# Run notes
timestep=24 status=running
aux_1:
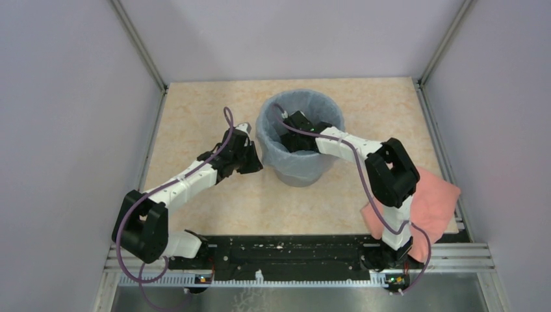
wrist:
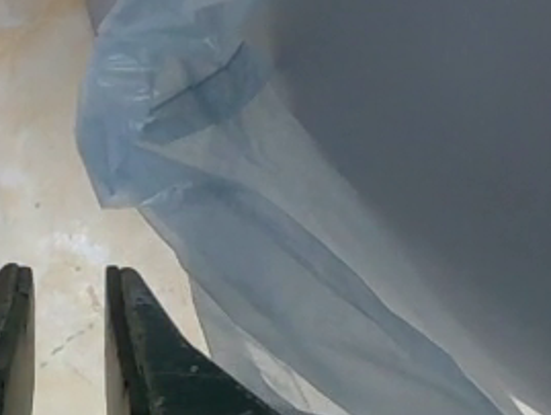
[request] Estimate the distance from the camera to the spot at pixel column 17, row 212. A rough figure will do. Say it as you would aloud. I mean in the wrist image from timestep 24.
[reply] twenty-two centimetres
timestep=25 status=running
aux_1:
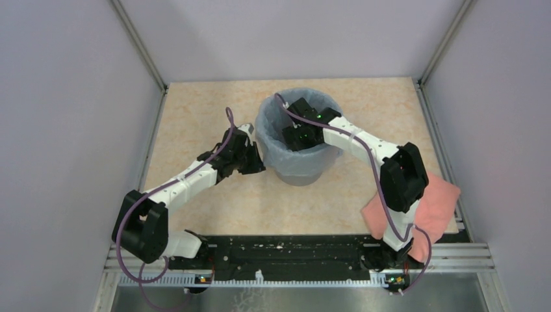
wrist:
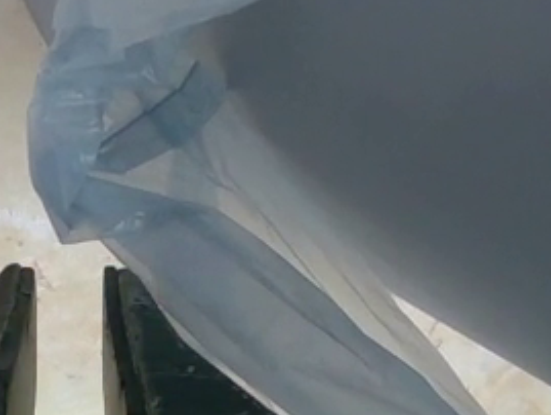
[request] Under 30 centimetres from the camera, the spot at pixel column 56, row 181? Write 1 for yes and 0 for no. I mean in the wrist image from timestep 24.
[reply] 1
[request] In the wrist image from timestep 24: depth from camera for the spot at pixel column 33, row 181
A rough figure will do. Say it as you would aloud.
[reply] twenty-two centimetres
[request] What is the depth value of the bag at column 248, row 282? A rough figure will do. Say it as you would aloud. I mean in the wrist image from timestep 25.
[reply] sixteen centimetres
